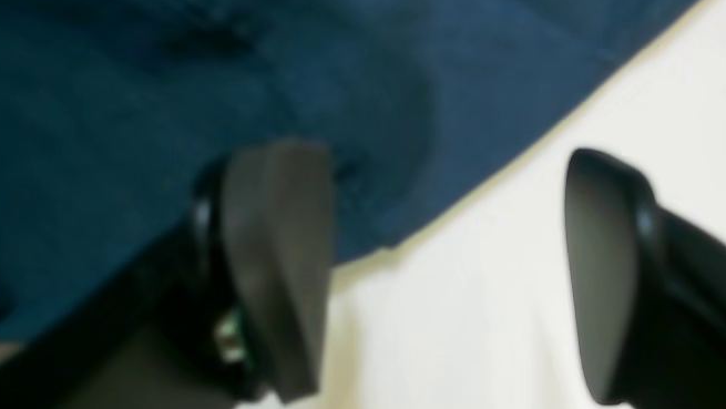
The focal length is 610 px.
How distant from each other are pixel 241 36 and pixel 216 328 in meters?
0.081

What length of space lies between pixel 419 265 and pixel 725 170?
0.295 ft

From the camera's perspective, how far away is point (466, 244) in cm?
16.4

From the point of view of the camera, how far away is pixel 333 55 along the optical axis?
149 millimetres

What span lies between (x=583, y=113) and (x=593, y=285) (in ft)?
0.270

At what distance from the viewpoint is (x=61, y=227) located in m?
0.161

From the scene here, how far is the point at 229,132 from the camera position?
0.511ft

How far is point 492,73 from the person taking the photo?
0.507 feet

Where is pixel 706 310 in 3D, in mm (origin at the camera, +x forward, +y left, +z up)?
(66, -40, -12)

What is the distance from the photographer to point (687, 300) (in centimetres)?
6.8

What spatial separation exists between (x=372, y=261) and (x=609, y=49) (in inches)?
3.30

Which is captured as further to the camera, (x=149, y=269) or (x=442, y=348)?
(x=442, y=348)

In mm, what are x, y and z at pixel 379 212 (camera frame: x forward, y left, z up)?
(159, -5, -2)

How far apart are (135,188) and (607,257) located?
0.391 ft

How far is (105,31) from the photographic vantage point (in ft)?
0.492

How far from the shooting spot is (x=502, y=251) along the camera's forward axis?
164mm

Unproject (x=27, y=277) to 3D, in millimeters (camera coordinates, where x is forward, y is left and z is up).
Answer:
(162, 82, -18)

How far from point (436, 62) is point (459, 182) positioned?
0.102 feet

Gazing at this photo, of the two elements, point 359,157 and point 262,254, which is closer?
point 262,254

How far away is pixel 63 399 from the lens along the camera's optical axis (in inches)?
2.57

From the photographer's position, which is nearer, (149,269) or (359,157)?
(149,269)
